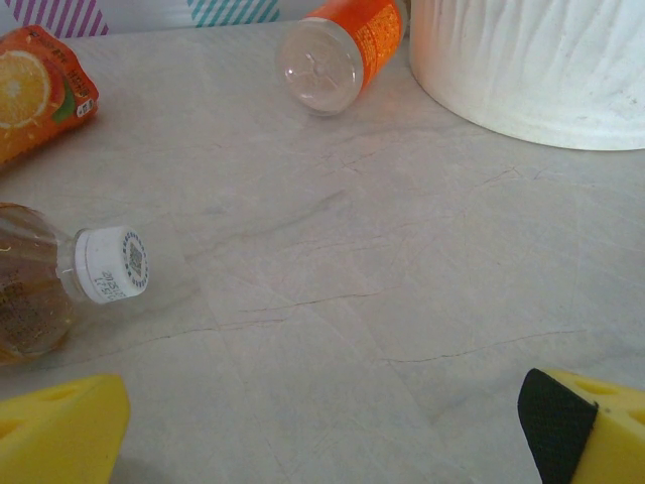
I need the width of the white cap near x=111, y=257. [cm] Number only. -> 3.1
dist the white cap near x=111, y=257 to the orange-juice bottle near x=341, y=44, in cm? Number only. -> 17.0
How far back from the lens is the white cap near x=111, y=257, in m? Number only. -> 0.151
